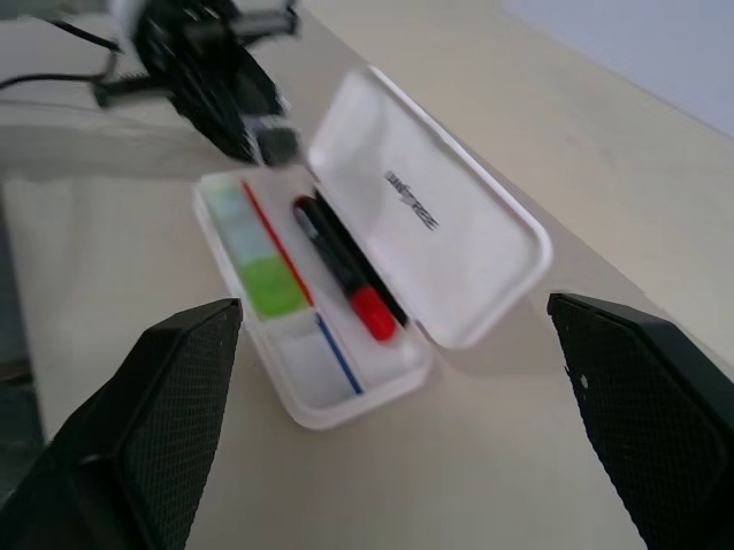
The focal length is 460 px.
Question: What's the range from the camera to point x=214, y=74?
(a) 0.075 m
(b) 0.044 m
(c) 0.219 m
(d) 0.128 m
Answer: (c)

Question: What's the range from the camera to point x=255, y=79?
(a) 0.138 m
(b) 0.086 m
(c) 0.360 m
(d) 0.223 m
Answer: (d)

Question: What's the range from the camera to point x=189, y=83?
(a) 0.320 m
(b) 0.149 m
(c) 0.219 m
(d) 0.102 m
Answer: (c)

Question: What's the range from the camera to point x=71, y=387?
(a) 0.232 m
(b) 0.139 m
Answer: (a)

